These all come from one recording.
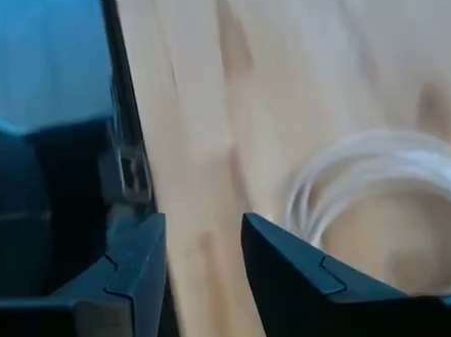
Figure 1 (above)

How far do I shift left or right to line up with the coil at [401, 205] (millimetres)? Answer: The off-center distance of the coil at [401, 205] from the gripper centerline is 160 mm to the right.
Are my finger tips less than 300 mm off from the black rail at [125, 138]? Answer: yes
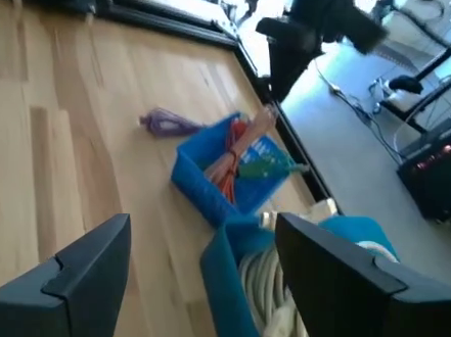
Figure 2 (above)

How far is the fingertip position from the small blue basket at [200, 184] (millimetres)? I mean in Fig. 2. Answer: From the fingertips, the distance to the small blue basket at [200, 184] comes to 268 mm.
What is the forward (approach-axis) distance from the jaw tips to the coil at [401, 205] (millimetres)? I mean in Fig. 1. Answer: The coil at [401, 205] lies ahead of the gripper tips, along the gripper axis, by 130 mm.
